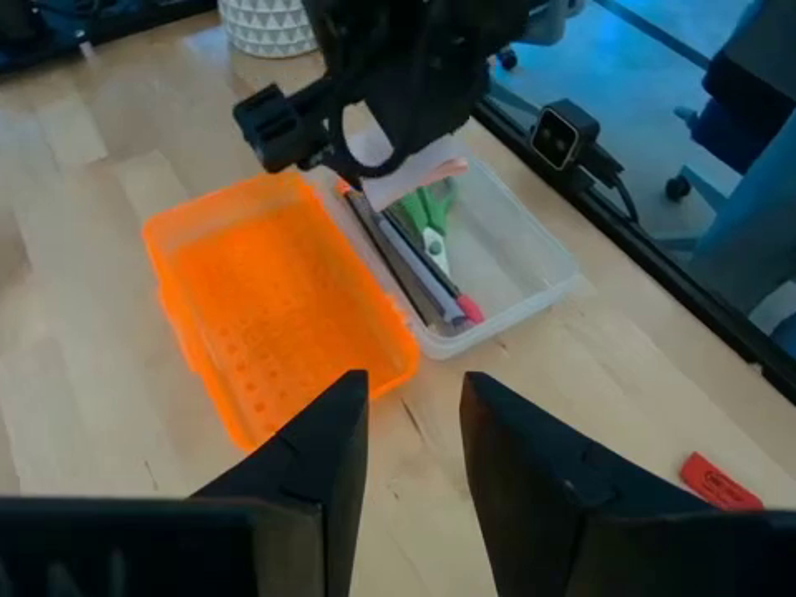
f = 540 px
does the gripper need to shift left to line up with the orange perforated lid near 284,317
yes
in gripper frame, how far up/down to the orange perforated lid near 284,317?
It's 92 millimeters down.
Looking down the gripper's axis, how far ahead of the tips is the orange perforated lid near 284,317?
279 millimeters ahead.
